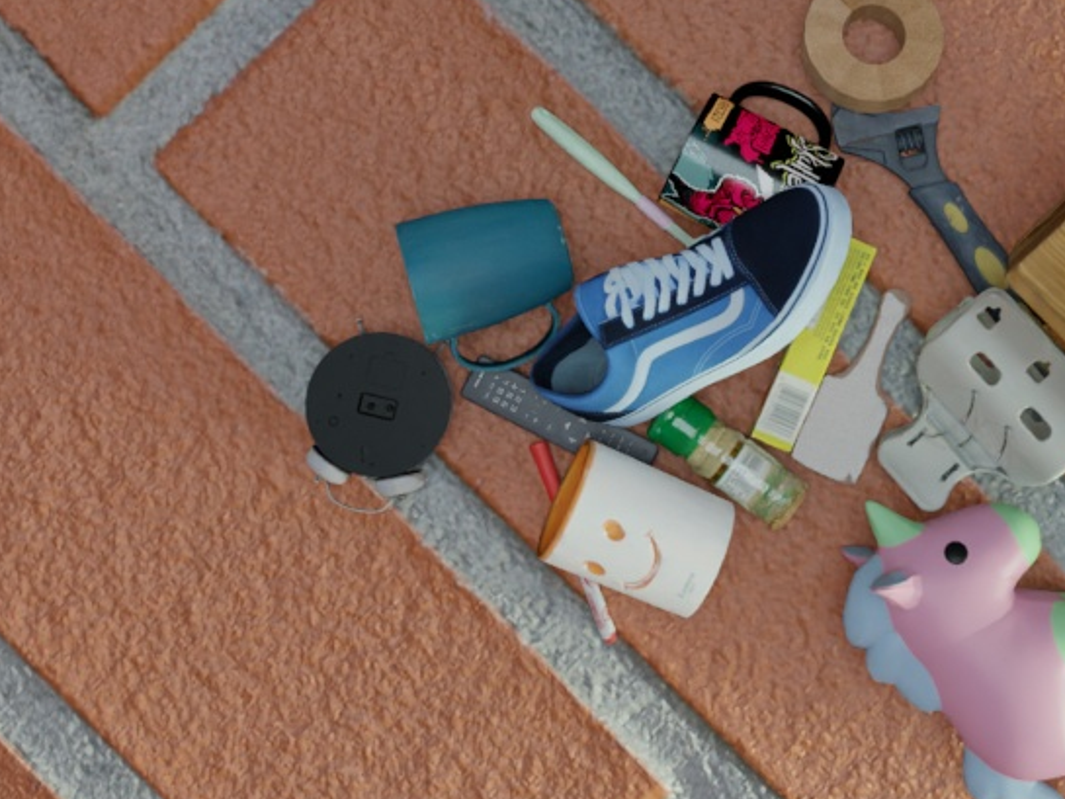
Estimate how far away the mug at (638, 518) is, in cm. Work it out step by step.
Edge pixels: (556, 493), (722, 565)
Physical size parallel to the image plane ~ 11.7 cm
Size in pixels = sqrt((722 - 556)**2 + (565 - 493)**2) = 181 px
Focal length ~ 1790 px
Distance from the camera = focal length * physical size / size in pixels = 1790 * 11.7 / 181 = 115.7 cm
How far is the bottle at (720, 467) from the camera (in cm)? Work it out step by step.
Edge pixels: (663, 412), (797, 509)
Physical size parallel to the image plane ~ 11.0 cm
Size in pixels = sqrt((797 - 663)**2 + (509 - 412)**2) = 165 px
Distance from the camera = focal length * physical size / size in pixels = 1790 * 11.0 / 165 = 119.3 cm
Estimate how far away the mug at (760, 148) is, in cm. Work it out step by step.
Edge pixels: (659, 196), (834, 135)
Physical size parallel to the image plane ~ 12.3 cm
Size in pixels = sqrt((834 - 659)**2 + (196 - 135)**2) = 185 px
Distance from the camera = focal length * physical size / size in pixels = 1790 * 12.3 / 185 = 119.0 cm
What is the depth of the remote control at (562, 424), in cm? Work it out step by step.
Edge pixels: (470, 372), (650, 465)
Physical size parallel to the image plane ~ 13.6 cm
Size in pixels = sqrt((650 - 470)**2 + (465 - 372)**2) = 203 px
Distance from the camera = focal length * physical size / size in pixels = 1790 * 13.6 / 203 = 119.9 cm
